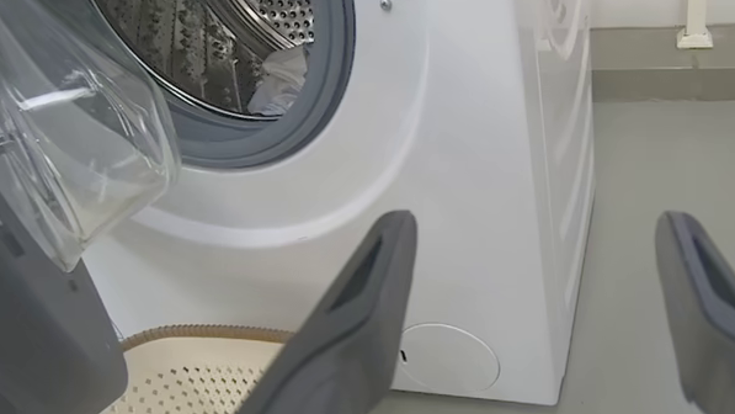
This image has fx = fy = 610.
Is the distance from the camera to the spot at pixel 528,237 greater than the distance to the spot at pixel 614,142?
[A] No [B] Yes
A
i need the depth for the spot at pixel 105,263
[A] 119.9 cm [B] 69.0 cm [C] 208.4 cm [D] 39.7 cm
B
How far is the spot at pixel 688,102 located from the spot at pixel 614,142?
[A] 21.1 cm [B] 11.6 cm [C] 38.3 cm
A
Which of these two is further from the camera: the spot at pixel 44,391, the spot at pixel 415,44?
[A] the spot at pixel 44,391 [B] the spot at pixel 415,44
B
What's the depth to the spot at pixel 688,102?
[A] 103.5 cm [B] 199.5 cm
A
